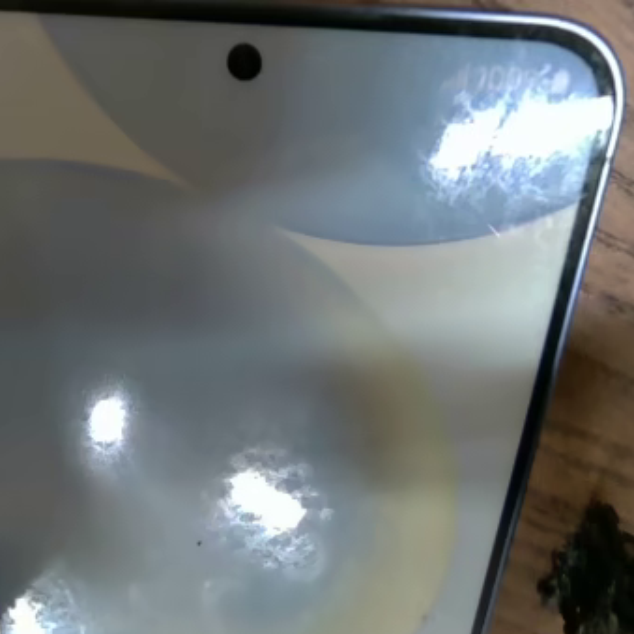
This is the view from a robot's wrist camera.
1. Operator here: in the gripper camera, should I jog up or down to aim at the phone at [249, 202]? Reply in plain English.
Shift up, then it points at the phone.
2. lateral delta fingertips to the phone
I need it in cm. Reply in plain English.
I'd say 0.4 cm left.
